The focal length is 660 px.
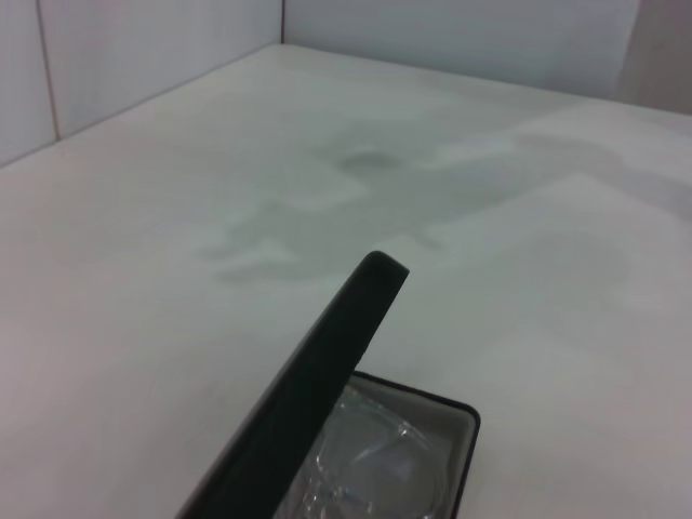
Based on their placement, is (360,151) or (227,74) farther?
(227,74)

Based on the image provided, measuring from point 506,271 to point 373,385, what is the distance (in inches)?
5.34

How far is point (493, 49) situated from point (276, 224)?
42.3 cm

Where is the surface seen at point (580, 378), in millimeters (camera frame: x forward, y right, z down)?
(311, 113, 55)

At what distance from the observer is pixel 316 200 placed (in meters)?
0.446

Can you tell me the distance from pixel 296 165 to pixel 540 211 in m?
0.178

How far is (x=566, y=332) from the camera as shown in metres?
0.342

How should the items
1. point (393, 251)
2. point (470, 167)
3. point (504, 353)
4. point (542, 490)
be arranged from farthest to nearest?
point (470, 167) > point (393, 251) > point (504, 353) > point (542, 490)

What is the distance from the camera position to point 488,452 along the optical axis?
10.54 inches

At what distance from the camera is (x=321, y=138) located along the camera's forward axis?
542 mm

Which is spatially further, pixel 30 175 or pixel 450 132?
pixel 450 132

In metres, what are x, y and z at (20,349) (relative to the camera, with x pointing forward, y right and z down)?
(0.298, -0.142, 0.039)

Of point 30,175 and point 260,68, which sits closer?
point 30,175

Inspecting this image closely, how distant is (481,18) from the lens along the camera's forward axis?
709 millimetres

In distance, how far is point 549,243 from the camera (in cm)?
42.0

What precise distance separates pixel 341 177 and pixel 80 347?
0.779 feet

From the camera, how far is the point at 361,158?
0.514 m

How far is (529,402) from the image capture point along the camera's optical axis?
29.4 cm

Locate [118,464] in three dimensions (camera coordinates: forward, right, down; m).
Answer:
(0.248, -0.082, 0.076)

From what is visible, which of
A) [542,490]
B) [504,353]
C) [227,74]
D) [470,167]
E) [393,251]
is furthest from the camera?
[227,74]

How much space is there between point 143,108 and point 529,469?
0.441m

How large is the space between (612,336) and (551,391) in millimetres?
63

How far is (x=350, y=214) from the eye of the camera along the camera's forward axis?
43.3 centimetres
